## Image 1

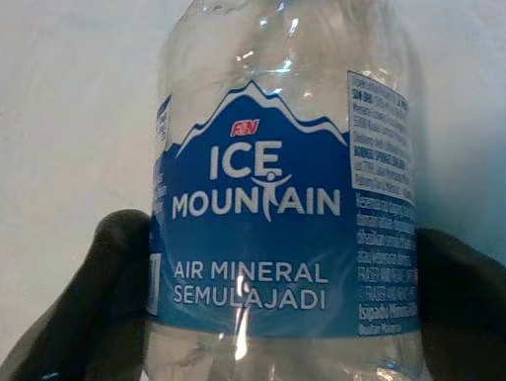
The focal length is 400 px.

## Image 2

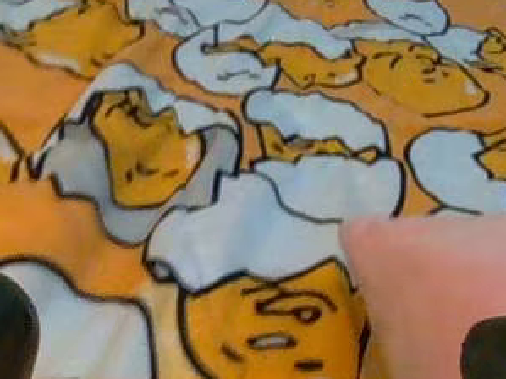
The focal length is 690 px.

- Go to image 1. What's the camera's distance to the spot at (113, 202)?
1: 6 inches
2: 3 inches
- 1
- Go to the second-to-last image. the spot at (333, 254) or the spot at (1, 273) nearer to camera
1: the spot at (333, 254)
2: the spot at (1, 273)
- 1
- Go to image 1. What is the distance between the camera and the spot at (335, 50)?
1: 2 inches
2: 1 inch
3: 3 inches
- 3
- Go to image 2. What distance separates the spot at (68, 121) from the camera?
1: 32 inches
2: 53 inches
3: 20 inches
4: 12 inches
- 3
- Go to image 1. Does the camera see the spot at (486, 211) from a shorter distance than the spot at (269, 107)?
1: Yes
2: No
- 2
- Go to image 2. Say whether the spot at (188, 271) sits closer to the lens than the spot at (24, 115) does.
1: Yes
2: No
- 1
